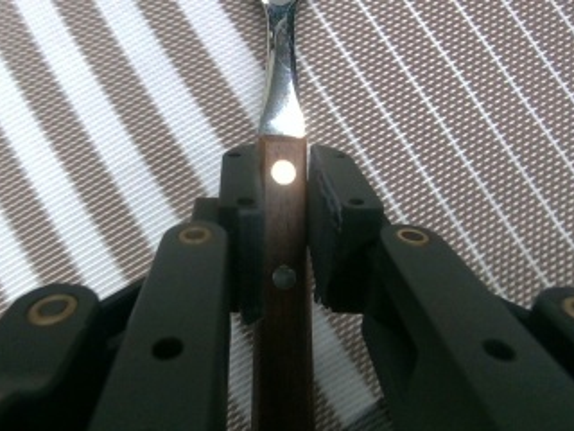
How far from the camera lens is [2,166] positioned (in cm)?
10.7

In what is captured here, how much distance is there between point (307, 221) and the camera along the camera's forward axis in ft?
0.326

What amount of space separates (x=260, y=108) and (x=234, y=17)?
0.033m

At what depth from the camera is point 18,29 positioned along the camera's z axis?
0.111m

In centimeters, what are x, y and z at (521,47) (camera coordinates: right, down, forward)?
(7.1, -5.1, 12.3)

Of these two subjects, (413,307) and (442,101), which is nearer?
(413,307)

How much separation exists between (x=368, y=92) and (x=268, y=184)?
0.045 meters

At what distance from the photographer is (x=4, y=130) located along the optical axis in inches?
4.24

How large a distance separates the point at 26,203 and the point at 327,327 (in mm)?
93

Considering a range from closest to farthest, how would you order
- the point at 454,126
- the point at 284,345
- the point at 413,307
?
the point at 413,307 < the point at 284,345 < the point at 454,126

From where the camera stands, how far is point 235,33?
0.383 ft

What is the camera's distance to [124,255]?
0.351 feet

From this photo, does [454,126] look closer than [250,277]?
No

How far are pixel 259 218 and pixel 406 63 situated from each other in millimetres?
74

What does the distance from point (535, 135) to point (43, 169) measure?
14.5cm

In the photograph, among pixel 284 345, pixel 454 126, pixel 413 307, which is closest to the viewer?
pixel 413 307

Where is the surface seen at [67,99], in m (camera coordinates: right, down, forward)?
(-0.066, -0.035, 0.110)

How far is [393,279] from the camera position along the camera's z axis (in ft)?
0.244

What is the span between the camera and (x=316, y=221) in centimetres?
9.3

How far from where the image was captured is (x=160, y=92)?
11.3 cm

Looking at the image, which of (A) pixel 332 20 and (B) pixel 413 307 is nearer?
(B) pixel 413 307

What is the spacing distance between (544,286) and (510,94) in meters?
0.057

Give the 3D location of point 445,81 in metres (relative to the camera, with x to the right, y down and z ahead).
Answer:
(0.047, -0.040, 0.120)
